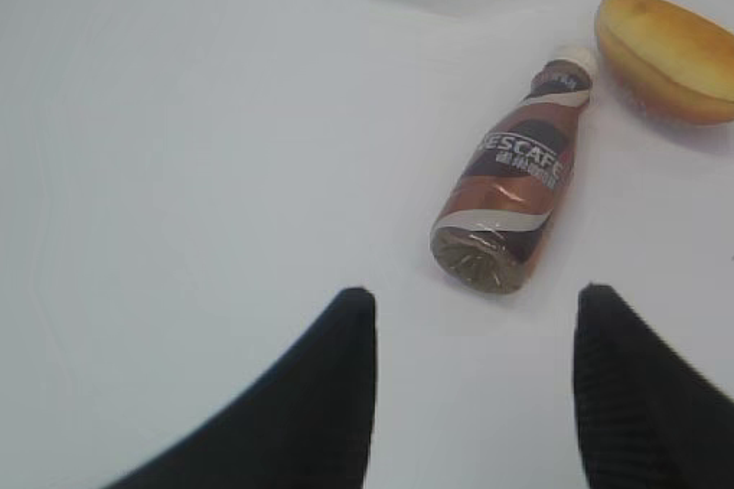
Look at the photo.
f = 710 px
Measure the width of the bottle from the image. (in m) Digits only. 0.054
